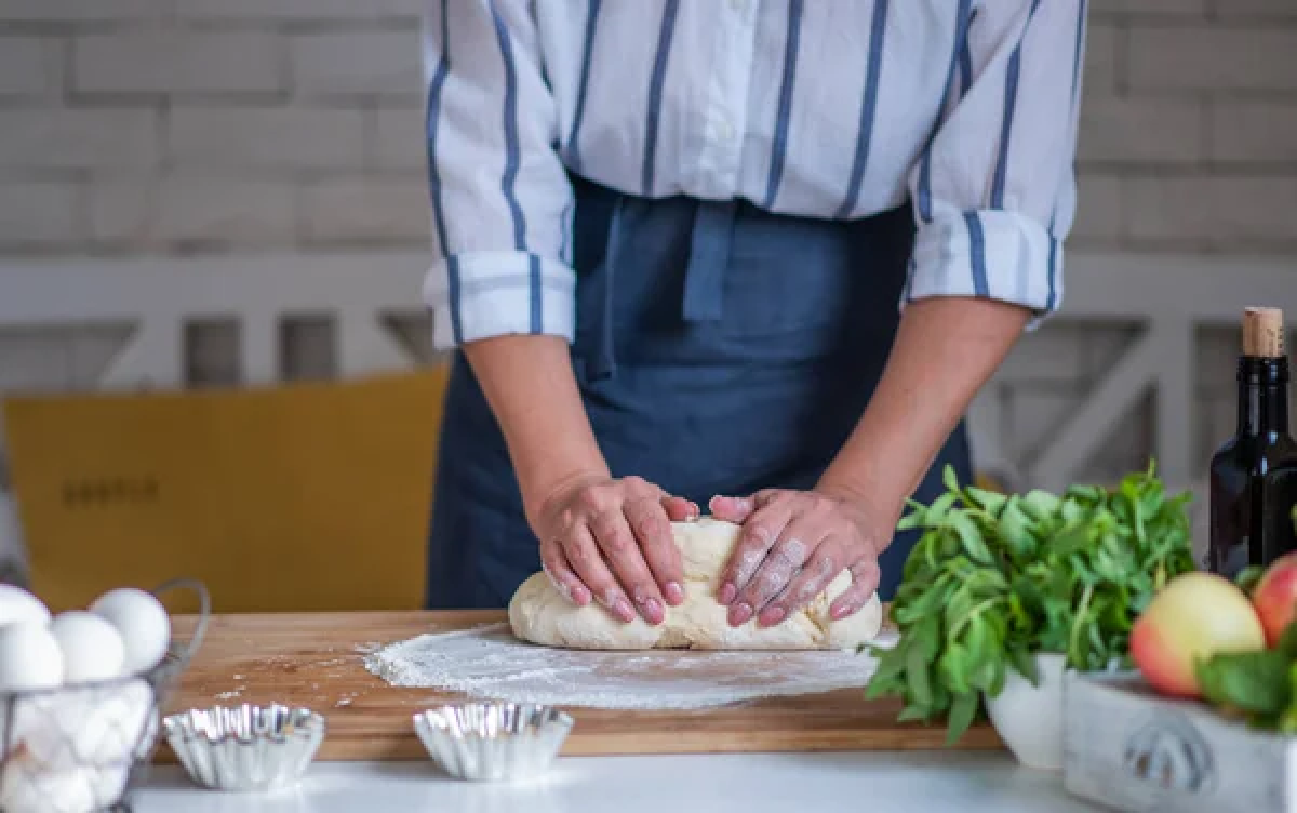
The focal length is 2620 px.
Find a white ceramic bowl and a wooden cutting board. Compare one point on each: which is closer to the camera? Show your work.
White ceramic bowl: pixel (1032, 714), depth ≈ 148.7 cm
Wooden cutting board: pixel (385, 708), depth ≈ 164.3 cm
Depths: 148.7 < 164.3
Answer: white ceramic bowl
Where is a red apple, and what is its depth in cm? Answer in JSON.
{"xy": [1192, 630], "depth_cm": 136.7}
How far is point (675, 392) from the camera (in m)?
2.18
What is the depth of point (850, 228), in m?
2.18
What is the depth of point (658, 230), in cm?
216.0
